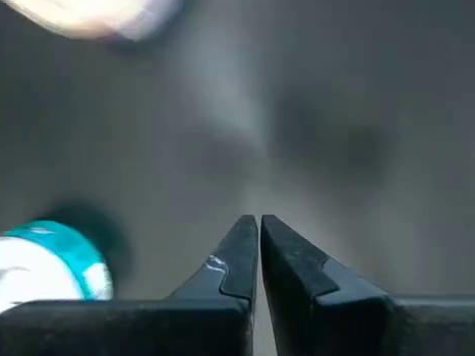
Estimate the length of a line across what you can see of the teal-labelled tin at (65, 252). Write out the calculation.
True size ≈ 6.9 cm
Opposite edges: (28, 223), (111, 288)
Apparent size = √((111 - 28)² + (288 - 223)²) = 105 px
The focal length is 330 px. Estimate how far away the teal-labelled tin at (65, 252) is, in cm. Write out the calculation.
Distance = focal length × true size / apparent size = 330 × 6.9 / 105 = 21.7 cm
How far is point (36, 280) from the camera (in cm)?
20.7
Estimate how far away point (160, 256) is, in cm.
22.6
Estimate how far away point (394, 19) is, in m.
0.176
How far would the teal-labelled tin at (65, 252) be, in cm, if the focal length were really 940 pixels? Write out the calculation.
Distance = focal length × true size / apparent size = 940 × 6.9 / 105 = 61.8 cm
